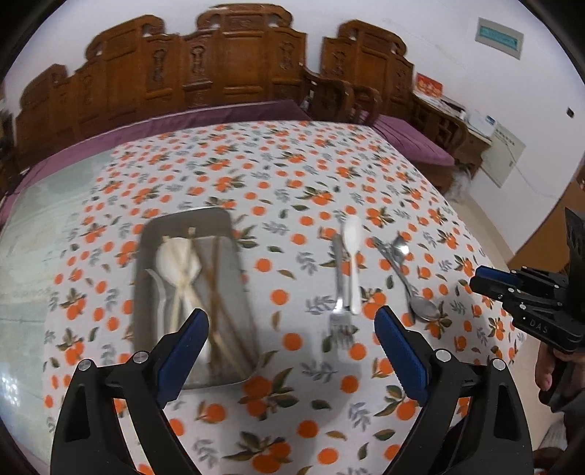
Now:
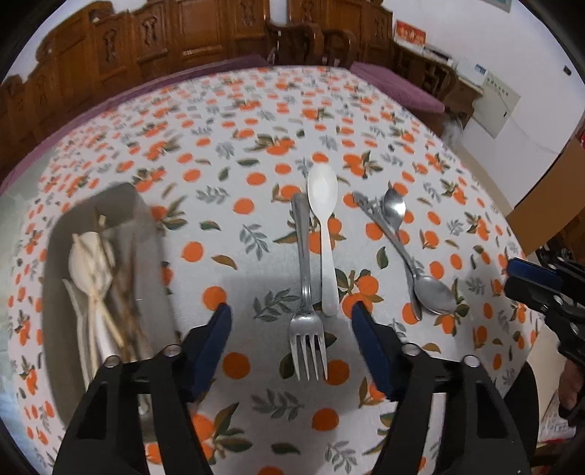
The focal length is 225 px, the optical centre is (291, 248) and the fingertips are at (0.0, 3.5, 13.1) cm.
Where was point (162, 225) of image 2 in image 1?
[237, 244]
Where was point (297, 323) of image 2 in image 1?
[335, 317]
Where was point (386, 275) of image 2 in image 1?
[391, 293]
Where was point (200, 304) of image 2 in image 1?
[269, 300]
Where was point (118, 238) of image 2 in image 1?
[200, 246]
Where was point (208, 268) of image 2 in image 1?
[274, 277]
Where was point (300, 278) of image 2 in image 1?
[337, 289]
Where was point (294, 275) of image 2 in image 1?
[333, 287]
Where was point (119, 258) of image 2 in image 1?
[203, 261]
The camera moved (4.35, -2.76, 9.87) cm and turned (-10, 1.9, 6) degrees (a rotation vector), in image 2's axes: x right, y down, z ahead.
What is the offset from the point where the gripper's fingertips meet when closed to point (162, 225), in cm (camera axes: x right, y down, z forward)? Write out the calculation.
In image 1: (237, 244)
Lens distortion: too large to triangulate
Depth by eye ≈ 20.1 cm
Right of the camera ≈ -13.1 cm
Down from the camera ≈ -2.3 cm
Offset = (right, down, depth) − fingertips = (-13.1, -2.3, 20.1) − (0.0, 3.5, 13.1) = (-13.1, -5.8, 7.0) cm
If I closed now, would that point be between the fingertips? no
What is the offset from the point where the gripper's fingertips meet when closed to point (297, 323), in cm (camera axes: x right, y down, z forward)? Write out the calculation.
In image 1: (335, 317)
Lens distortion: small
Without the rotation = (335, 317) rotated by (10, -1.9, -6) degrees = (331, 271)
Disparity in y = 271 − 323 = -52 px
Pixels from centre = 271 − 248 = 23 px
Depth = (focal length × move down − pixels from centre × move ahead) / disparity = (225 × (-2.76) − 23 × 9.87) / (-52) = (-621 − 227.01) / (-52) = -848.01 / (-52) = 16.3 cm
Right of the camera ≈ 0.4 cm
Down from the camera ≈ 5.6 cm
Offset = (right, down, depth) − fingertips = (0.4, 5.6, 16.3) − (0.0, 3.5, 13.1) = (0.4, 2.1, 3.2) cm
If I closed now, would that point be between the fingertips? no
